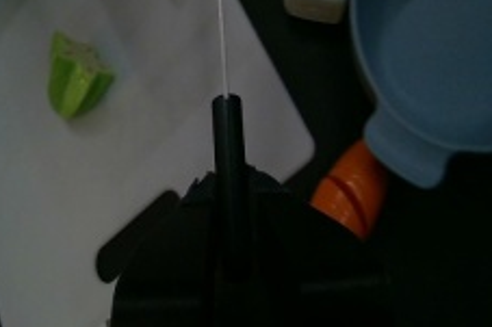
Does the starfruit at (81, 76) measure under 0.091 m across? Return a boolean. True
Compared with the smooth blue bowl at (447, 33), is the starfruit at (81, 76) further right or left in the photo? Left
